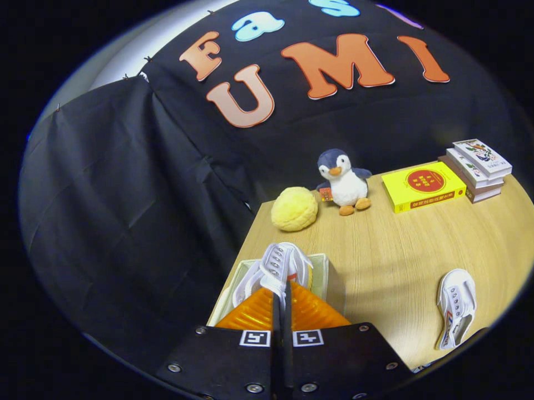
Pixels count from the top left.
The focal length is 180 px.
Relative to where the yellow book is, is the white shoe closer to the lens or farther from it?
Closer.
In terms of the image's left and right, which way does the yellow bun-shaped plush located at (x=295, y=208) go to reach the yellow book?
Right.
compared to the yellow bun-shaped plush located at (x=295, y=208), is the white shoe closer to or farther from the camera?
Closer.
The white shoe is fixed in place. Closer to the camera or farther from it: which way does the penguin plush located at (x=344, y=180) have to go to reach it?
Closer.
